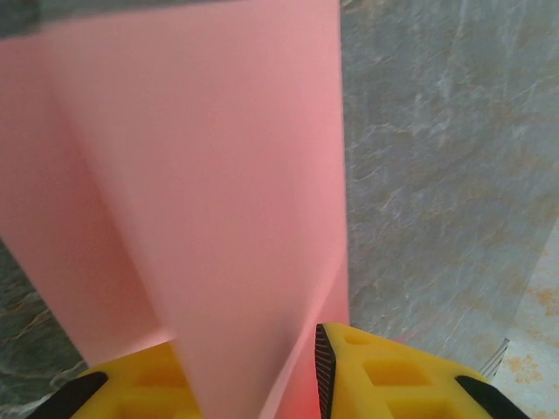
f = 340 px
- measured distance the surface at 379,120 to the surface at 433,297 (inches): 6.7
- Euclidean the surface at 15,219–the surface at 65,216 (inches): 0.3
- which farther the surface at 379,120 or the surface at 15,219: surface at 379,120
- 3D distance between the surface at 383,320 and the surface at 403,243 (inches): 2.0
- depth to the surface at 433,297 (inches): 9.7
